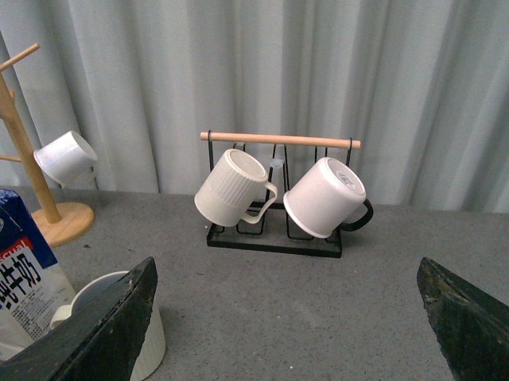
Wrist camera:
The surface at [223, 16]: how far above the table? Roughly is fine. Its height is 34 cm.
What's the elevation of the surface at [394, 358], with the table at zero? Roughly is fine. It's 0 cm up.
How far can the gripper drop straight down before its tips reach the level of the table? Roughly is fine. I'd estimate 28 cm.
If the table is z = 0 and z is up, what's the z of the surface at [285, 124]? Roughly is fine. Its height is 16 cm.
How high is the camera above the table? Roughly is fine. It's 35 cm up.
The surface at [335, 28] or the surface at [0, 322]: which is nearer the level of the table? It's the surface at [0, 322].
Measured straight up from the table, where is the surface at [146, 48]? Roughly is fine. Its height is 29 cm.
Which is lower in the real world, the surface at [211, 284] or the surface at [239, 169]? The surface at [211, 284] is lower.
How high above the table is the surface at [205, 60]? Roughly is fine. It's 27 cm up.
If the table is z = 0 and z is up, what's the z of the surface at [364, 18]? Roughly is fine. It's 34 cm up.
